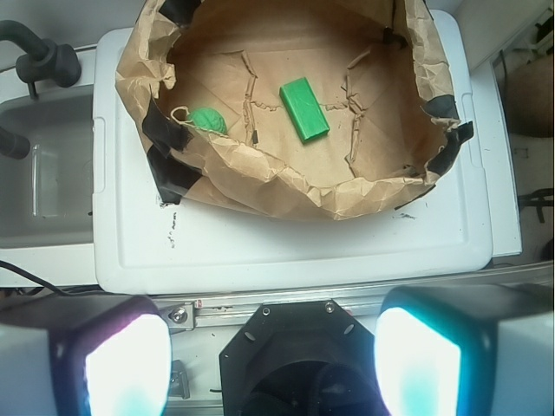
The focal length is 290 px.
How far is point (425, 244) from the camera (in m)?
0.289
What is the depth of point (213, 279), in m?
0.288
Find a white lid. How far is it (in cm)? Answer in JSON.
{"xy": [286, 246], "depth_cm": 29.0}
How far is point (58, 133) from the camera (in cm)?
32.4
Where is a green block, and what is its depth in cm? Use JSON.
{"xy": [304, 109], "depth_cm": 28.7}
